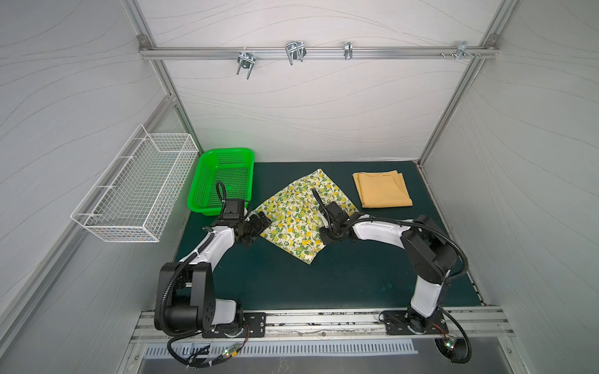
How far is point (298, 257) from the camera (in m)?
0.89
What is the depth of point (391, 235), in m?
0.56
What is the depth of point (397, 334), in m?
0.74
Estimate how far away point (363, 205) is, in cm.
105.2
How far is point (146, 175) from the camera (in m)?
0.76
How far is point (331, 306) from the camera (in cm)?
79.2
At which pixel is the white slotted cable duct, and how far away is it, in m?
(247, 347), 0.715 m
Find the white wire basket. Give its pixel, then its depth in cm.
(131, 200), 69.0 cm
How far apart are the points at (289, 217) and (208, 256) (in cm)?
51.8
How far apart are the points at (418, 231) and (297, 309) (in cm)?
50.1
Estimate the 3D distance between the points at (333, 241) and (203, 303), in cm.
53.6
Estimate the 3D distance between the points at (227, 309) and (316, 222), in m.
0.48
